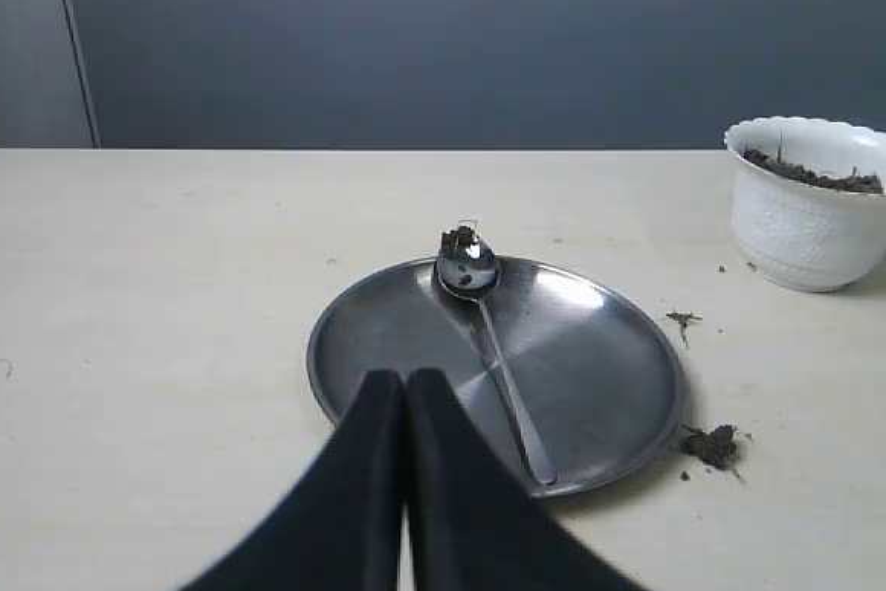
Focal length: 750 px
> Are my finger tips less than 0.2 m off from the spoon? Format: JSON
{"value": false}
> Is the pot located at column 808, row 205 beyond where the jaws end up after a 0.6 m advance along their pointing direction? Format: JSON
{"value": false}
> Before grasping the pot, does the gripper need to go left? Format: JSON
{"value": false}
